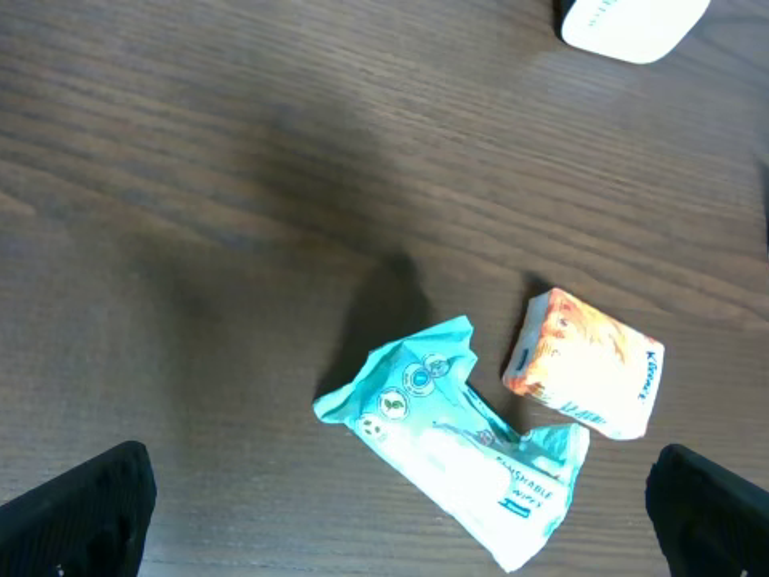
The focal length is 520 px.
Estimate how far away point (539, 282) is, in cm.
29.6
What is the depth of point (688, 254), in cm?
33.9
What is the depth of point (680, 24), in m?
0.339
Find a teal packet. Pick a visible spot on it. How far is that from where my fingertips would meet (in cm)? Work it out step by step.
Where the fingertips would meet: pixel (393, 473), depth ≈ 9.5 cm
Teal packet: pixel (495, 475), depth ≈ 21.1 cm
Ahead = object depth - fingertip depth = 21.1 - 9.5 = 11.6 cm
Right of the fingertips ≈ 4.0 cm
Down from the fingertips ≈ 4.2 cm
Distance = √(ahead² + right² + down²) = √(11.6² + 4.0² + 4.2²) = 13.0 cm
